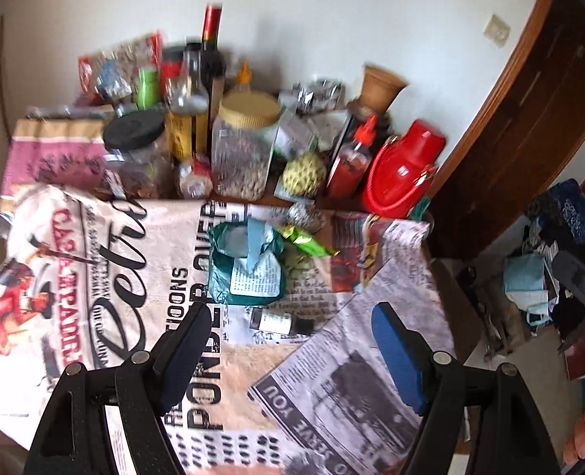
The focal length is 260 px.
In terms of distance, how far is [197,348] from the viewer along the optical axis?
0.312ft

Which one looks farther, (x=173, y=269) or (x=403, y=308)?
(x=403, y=308)

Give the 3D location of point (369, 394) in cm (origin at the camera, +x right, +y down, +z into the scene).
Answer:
(10.0, 20.1, 27.3)

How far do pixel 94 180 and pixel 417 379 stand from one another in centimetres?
45.2

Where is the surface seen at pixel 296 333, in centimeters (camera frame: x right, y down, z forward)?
(0.5, 11.7, 29.6)

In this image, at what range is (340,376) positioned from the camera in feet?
0.930

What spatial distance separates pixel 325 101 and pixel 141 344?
599 mm

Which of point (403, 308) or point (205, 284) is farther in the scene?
point (403, 308)

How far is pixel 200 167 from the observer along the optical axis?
36.6cm

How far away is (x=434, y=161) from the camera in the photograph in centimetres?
34.0

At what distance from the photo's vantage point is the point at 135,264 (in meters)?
0.303

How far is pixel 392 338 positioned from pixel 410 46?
67.8 cm

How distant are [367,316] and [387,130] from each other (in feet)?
0.990

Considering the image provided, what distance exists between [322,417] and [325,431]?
19mm

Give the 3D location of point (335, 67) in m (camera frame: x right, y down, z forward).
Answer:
(0.104, -0.410, 0.513)

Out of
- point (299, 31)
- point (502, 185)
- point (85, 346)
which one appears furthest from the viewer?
point (502, 185)

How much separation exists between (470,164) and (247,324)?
1.717m

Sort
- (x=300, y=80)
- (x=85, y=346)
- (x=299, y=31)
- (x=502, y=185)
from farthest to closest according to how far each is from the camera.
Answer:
(x=502, y=185), (x=300, y=80), (x=299, y=31), (x=85, y=346)

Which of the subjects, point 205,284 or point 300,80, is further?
point 300,80

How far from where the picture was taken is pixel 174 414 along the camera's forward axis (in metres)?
0.214

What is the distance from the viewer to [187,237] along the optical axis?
348mm

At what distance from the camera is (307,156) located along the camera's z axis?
16.64 inches

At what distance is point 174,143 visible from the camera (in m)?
0.374
